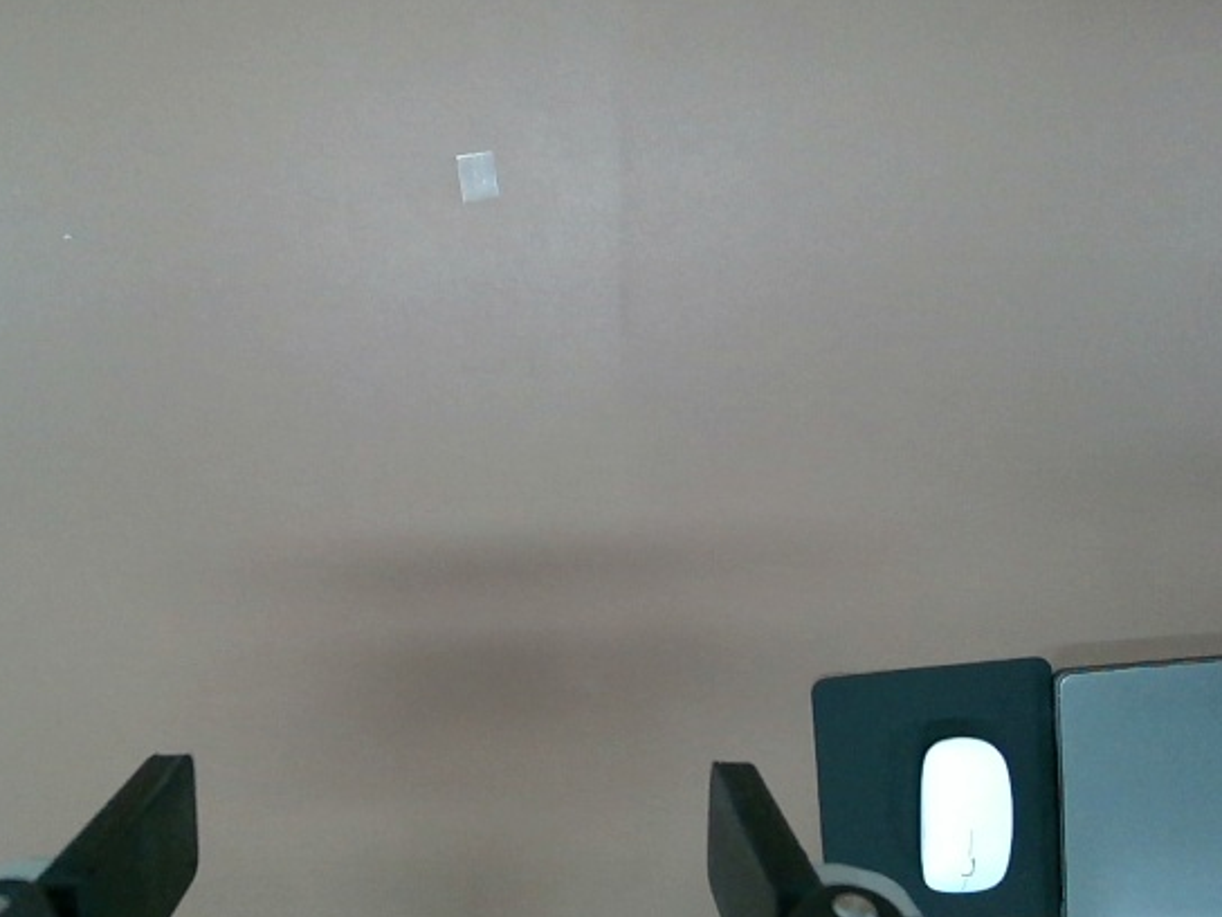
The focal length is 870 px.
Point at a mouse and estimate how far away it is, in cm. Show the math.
Pixel: (964, 816)
Edge pixels: (922, 815), (1011, 815)
Size in pixels = 1011 - 922 = 89 px
Physical size ≈ 5.9 cm
Distance = focal length · physical size / size in pixels = 870 · 5.9 / 89 = 57.7 cm
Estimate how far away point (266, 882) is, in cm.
63.3
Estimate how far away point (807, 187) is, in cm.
55.4
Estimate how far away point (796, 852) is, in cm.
11.7
